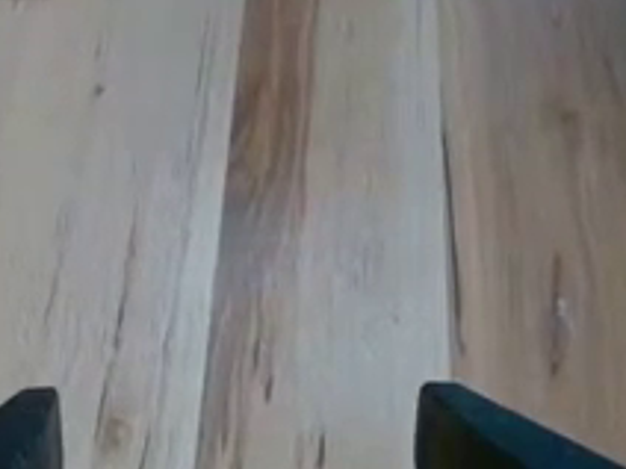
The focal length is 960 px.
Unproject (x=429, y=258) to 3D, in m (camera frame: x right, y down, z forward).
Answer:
(0.021, 0.005, 0.190)

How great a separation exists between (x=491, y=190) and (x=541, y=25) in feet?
0.159

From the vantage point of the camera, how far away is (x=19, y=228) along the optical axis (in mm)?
189

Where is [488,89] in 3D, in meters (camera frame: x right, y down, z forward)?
(0.036, -0.031, 0.214)

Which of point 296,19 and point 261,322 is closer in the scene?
point 261,322

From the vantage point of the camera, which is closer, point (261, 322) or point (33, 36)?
point (261, 322)

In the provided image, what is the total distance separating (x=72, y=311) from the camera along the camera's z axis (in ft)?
0.589

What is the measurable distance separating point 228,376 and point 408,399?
0.106 feet

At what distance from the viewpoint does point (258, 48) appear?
0.219 meters

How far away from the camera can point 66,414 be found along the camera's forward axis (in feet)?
0.551

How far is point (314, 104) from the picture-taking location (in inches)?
8.28

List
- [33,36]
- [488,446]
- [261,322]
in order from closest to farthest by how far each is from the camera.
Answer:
1. [488,446]
2. [261,322]
3. [33,36]

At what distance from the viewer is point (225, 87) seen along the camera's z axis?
0.697 ft

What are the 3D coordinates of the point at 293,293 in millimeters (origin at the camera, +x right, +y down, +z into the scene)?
(-4, 11, 184)

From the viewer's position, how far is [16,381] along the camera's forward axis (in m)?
0.171

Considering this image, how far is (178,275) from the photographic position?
185mm

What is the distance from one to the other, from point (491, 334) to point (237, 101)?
74 millimetres

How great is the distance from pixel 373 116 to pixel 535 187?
36mm

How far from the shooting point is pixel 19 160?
0.199m

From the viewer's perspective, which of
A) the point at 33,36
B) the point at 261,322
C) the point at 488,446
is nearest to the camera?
the point at 488,446

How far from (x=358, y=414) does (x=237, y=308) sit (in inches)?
1.19
